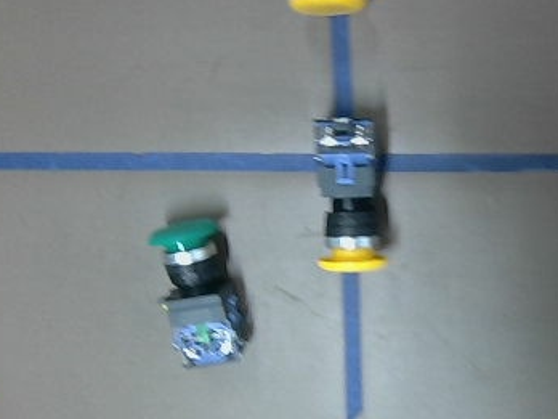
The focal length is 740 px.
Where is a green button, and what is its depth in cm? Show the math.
Location: (186, 235)
Opposite edges: (149, 241), (219, 230)
Apparent span = sqrt((219 - 149)^2 + (241 - 230)^2) = 71 px
Physical span: about 3.7 cm
Distance = focal length * physical span / apparent span = 740 * 3.7 / 71 = 38.6 cm
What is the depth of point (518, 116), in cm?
39.8
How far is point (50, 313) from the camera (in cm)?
44.8
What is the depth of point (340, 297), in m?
0.433
